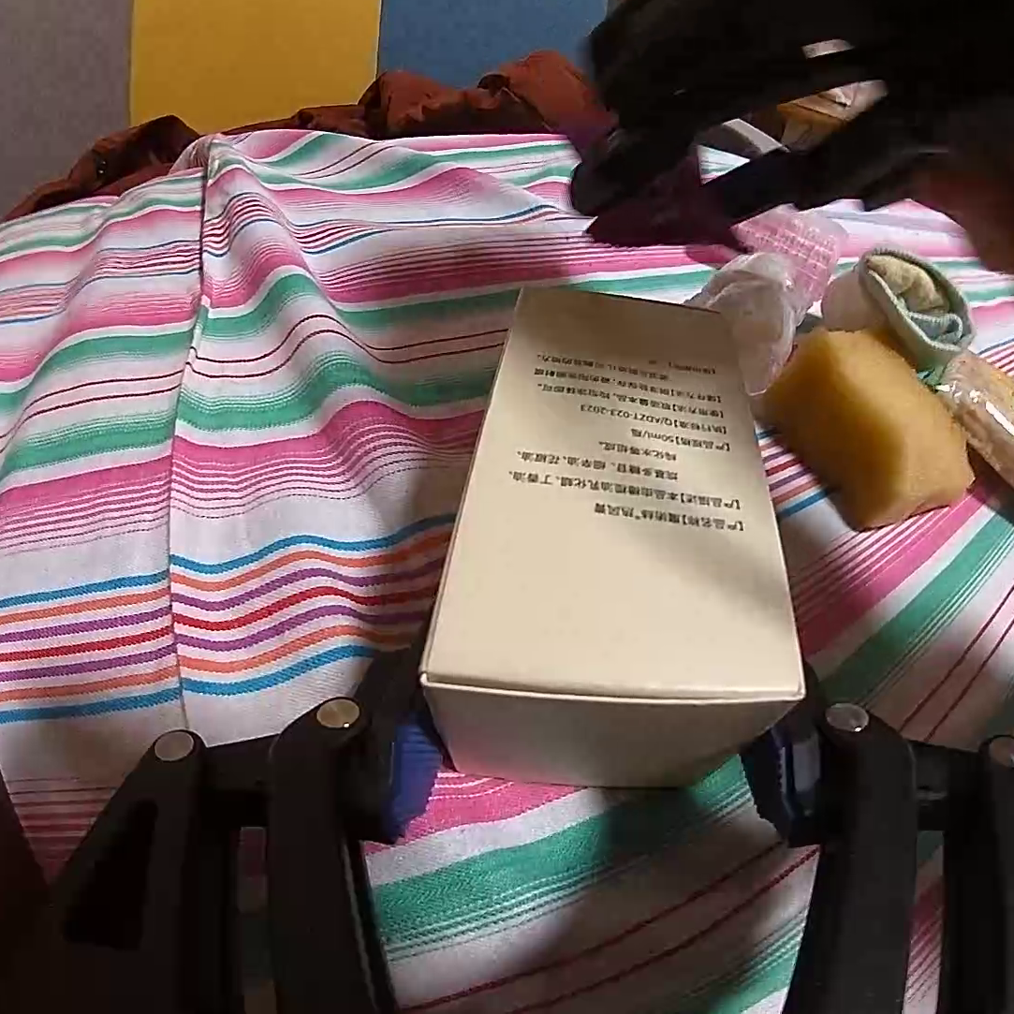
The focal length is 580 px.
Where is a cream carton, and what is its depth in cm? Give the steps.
Pixel: (618, 508)
Endpoints: (456, 520), (787, 572)
Apparent span = √((787 - 456)² + (572 - 520)²) = 335 px
Real span ≈ 5.1 cm
Distance from the camera = focal length × real span / apparent span = 580 × 5.1 / 335 = 8.8 cm
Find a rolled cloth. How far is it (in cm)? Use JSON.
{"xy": [912, 302], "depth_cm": 19.8}
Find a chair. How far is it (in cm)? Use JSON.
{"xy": [275, 3], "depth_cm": 52.6}
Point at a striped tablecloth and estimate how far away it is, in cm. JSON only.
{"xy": [229, 395], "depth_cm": 14.6}
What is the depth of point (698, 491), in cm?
9.4
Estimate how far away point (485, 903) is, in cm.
7.8
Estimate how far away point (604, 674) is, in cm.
6.8
